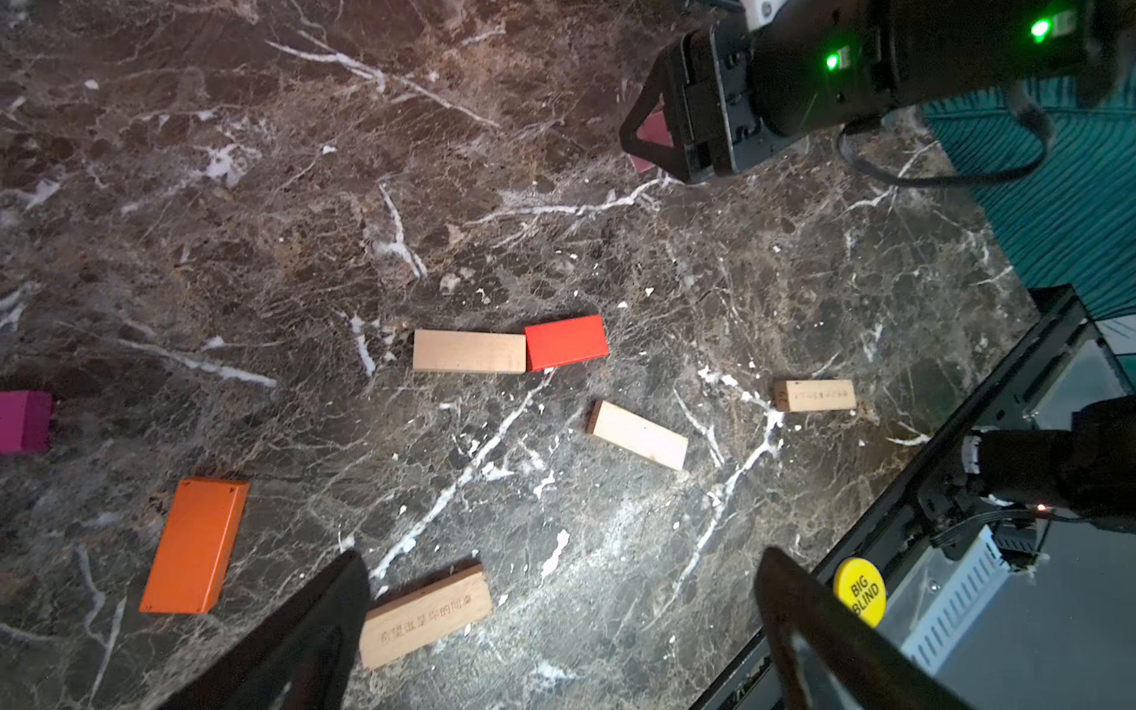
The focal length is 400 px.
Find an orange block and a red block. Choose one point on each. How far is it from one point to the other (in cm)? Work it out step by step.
Orange block: pixel (195, 548), depth ≈ 21.0 cm
Red block: pixel (565, 341), depth ≈ 29.0 cm
Offset in the image plane ≈ 22.3 cm
Depth offset = 29.0 − 21.0 = 8.0 cm
Straight-line distance = √(offset in the image plane² + depth offset²) = √(22.3² + 8.0²) = 23.7 cm
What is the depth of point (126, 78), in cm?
25.6
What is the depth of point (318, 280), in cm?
26.6
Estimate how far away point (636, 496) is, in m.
0.299
